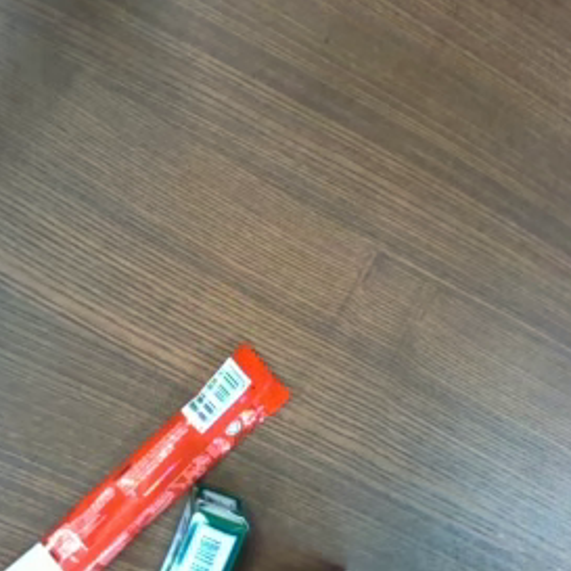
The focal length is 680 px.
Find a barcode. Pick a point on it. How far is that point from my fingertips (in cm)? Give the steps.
Where the fingertips would meet: pixel (249, 499), depth ≈ 9.5 cm
Barcode: pixel (229, 381), depth ≈ 31.1 cm
Ahead = object depth - fingertip depth = 31.1 - 9.5 = 21.6 cm
Right of the fingertips ≈ -1.2 cm
Down from the fingertips ≈ 2.2 cm
Total distance = √(ahead² + right² + down²) = √(21.6² + (-1.2)² + 2.2²) = 21.7 cm
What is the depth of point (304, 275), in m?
0.325
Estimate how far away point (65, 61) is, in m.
0.301
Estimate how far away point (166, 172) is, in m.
0.311
